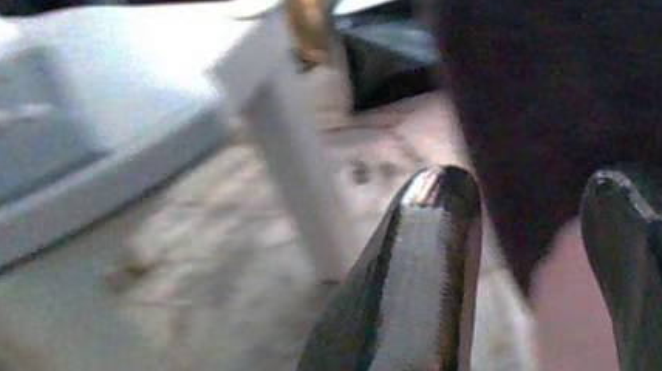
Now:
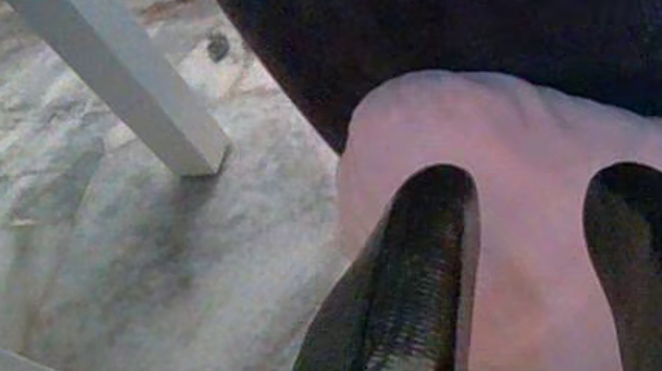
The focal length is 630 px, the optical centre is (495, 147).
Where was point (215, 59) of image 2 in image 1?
[357, 183]
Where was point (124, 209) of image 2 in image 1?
[268, 302]
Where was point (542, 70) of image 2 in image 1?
out of view
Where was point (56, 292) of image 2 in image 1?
[203, 368]
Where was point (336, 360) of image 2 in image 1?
on the gripper
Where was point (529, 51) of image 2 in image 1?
out of view
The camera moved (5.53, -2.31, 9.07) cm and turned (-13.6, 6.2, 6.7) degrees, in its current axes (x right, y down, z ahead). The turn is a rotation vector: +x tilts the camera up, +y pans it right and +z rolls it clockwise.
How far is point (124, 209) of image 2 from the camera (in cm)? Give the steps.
Match in image 1: (268, 302)
Lens distortion: small
Without the rotation = (268, 302) rotated by (13.6, -6.2, -6.7) degrees = (209, 182)
Parallax in x = 209 - 124 = 85 px
Pixels from centre = 209 - 495 = -286 px
Depth = (focal length * move right - pixels from centre * move ahead) / parallax = (630 * 5.53 - (-286) * 9.07) / 85 = (3483.9 - (-2594.02)) / 85 = 6077.92 / 85 = 71.5 cm
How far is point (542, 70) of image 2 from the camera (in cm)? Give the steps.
Match in image 1: out of view, so can't triangulate
Depth by eye: about 28.8 cm
